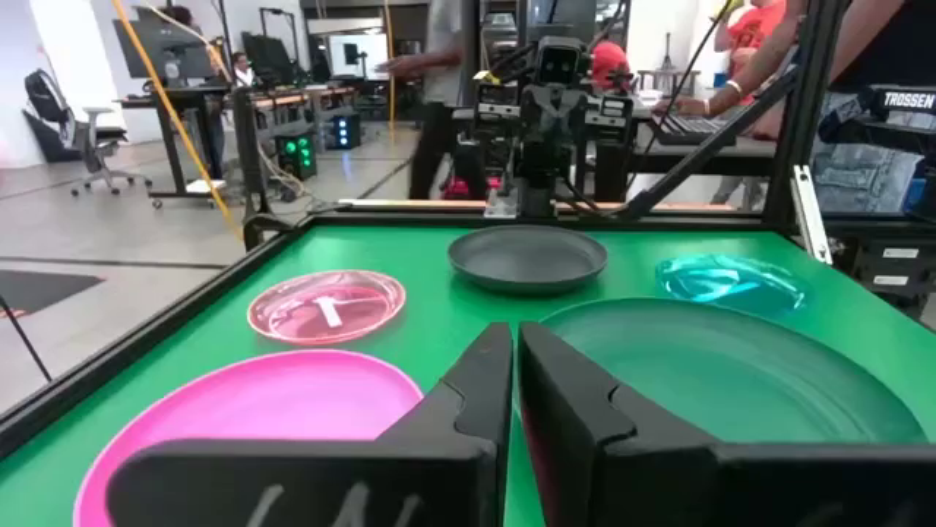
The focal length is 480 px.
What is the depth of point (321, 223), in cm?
80.0
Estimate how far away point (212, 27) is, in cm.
398.5
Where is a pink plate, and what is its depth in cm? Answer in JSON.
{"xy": [329, 306], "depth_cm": 51.6}
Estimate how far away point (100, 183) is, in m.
4.90
